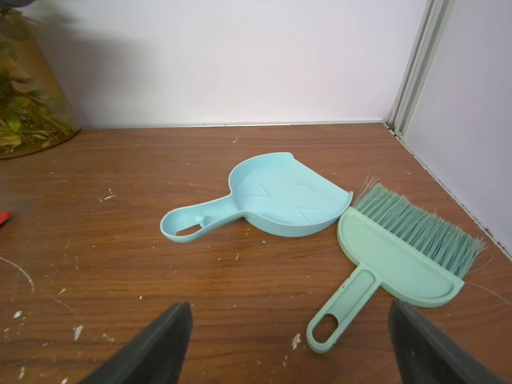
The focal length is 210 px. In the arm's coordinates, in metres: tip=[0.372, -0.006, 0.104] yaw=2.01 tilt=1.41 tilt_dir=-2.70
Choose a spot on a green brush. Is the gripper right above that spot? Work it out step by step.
Green brush: at (396, 263)
Where the gripper would land: below the image
Offset right in the image ≈ 0.106 m
Offset up in the image ≈ 0.083 m
Image right, in the arm's axes = (cos(yaw), sin(yaw)) = (cos(2.01), sin(2.01)) = (-0.425, 0.905)
Image up, in the arm's axes = (-sin(yaw), cos(yaw)) = (-0.905, -0.425)
Move = offset right × image right + offset up × image up = 0.106 × (-0.425, 0.905) + 0.083 × (-0.905, -0.425) = (-0.120, 0.061) m
New position = tip + move = (0.372, -0.006) + (-0.120, 0.061) = (0.252, 0.055) m
Distance to move = √((-0.120)² + 0.061²) = 0.135 m
Lined up (within 0.02 m)? 0.135 ≥ 0.02, so no
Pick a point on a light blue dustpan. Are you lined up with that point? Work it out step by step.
Light blue dustpan: at (280, 202)
Where the gripper would land: below the image
Offset right in the image ≈ -0.004 m
Offset up in the image ≈ 0.160 m
Image right, in the arm's axes = (cos(yaw), sin(yaw)) = (cos(2.01), sin(2.01)) = (-0.425, 0.905)
Image up, in the arm's axes = (-sin(yaw), cos(yaw)) = (-0.905, -0.425)
Move = offset right × image right + offset up × image up = -0.004 × (-0.425, 0.905) + 0.160 × (-0.905, -0.425) = (-0.143, -0.072) m
New position = tip + move = (0.372, -0.006) + (-0.143, -0.072) = (0.229, -0.078) m
Distance to move = √((-0.143)² + (-0.072)²) = 0.160 m
Lined up (within 0.02 m)? 0.160 ≥ 0.02, so no
